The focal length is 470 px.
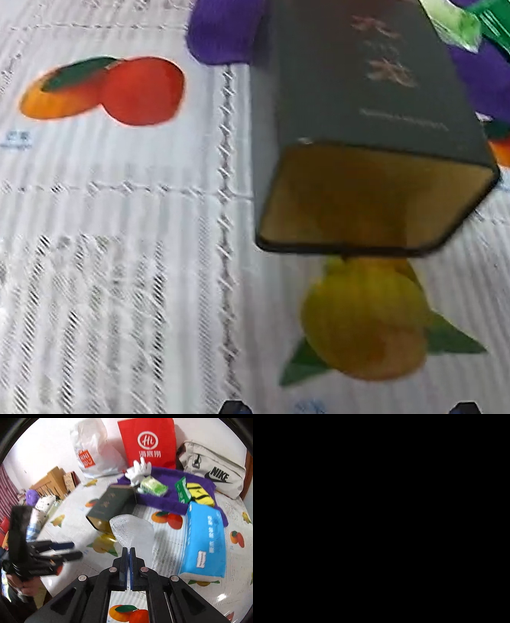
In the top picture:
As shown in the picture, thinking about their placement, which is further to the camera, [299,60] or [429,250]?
[429,250]

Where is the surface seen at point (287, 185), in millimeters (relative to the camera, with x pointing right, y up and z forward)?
(10, 7, 149)

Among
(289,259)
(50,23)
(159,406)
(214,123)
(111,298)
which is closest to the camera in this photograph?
(159,406)

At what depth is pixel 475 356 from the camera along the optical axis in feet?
0.541

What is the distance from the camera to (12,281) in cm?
15.5

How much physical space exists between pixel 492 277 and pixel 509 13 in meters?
0.244

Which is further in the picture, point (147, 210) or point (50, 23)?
point (50, 23)

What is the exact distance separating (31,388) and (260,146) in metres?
0.117

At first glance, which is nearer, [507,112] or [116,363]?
[116,363]

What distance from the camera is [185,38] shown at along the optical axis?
238mm

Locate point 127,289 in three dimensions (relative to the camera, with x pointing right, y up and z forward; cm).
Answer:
(-4.6, -2.7, 16.1)

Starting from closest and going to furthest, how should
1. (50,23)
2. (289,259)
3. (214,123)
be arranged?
(289,259)
(214,123)
(50,23)

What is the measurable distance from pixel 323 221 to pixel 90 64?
153 millimetres

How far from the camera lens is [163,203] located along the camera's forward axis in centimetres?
18.5

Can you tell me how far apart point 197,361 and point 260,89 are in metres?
0.109

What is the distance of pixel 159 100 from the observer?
22.0 cm

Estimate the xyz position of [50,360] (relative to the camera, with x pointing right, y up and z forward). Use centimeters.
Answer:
(-7.0, -4.7, 14.0)

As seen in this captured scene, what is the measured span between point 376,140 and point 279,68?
44mm

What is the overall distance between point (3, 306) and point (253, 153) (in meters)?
0.113

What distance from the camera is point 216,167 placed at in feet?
0.658

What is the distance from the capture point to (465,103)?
0.160m

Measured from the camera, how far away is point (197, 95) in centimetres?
22.7

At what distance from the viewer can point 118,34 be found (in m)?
0.249
